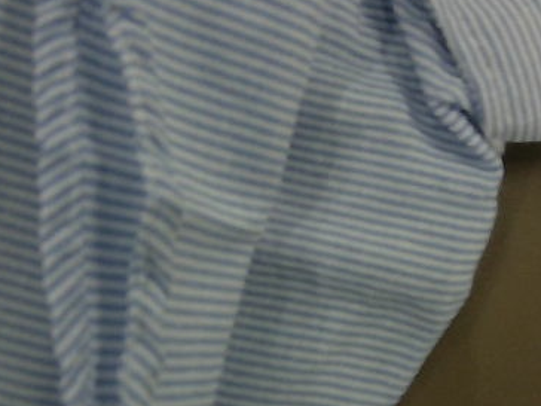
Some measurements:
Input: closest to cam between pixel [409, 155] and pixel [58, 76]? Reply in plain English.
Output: Between pixel [409, 155] and pixel [58, 76], the one that comes first in depth is pixel [58, 76].
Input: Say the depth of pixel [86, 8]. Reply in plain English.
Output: In camera coordinates, pixel [86, 8] has a depth of 13 cm.
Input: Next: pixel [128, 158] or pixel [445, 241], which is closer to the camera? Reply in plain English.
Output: Comparing pixel [128, 158] with pixel [445, 241], the nearer to the camera is pixel [128, 158].
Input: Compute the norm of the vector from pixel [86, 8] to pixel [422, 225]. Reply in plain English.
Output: The distance of pixel [86, 8] from pixel [422, 225] is about 9 cm.
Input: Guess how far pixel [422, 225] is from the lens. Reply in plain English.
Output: Pixel [422, 225] appears at a camera distance of 16 cm.
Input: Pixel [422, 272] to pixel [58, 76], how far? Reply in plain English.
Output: distance from pixel [422, 272] to pixel [58, 76] is roughly 9 cm
